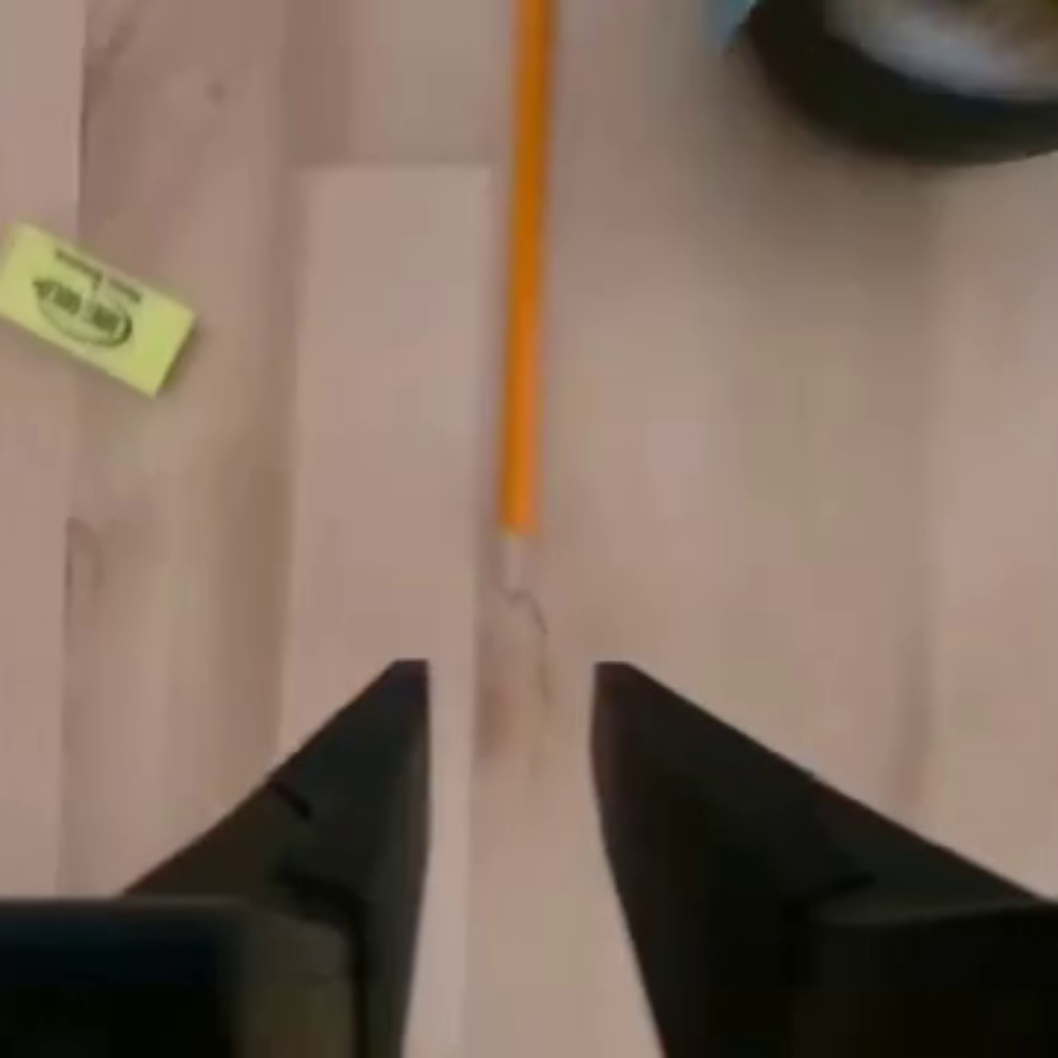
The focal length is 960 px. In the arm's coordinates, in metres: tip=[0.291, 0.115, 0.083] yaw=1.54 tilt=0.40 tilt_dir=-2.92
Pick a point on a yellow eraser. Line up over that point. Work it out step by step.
Yellow eraser: pixel (89, 307)
Going straight down, the gripper lands at: (526, 636)
Error right in the image ≈ -0.094 m
Error up in the image ≈ 0.071 m
Image right, in the arm's axes = (cos(yaw), sin(yaw)) = (cos(1.54), sin(1.54)) = (0.031, 1.000)
Image up, in the arm's axes = (-sin(yaw), cos(yaw)) = (-1.000, 0.031)
Move = error right × image right + error up × image up = -0.094 × (0.031, 1.000) + 0.071 × (-1.000, 0.031) = (-0.074, -0.092) m
Target = tip + move = (0.291, 0.115) + (-0.074, -0.092) = (0.217, 0.023) m
Distance to move = √((-0.074)² + (-0.092)²) = 0.118 m
Lined up before the move (within 0.02 m)? 0.118 ≥ 0.02, so no
